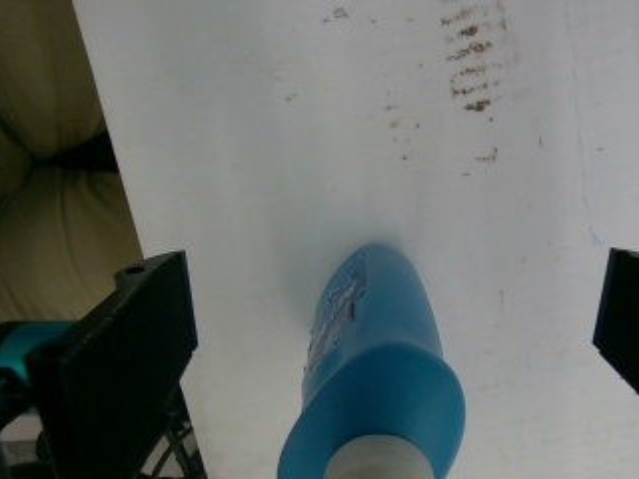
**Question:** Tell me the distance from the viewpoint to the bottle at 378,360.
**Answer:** 5.5 inches

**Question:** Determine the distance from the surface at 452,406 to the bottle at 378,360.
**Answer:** 1.2 inches

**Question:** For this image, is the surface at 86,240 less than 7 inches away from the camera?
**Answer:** No

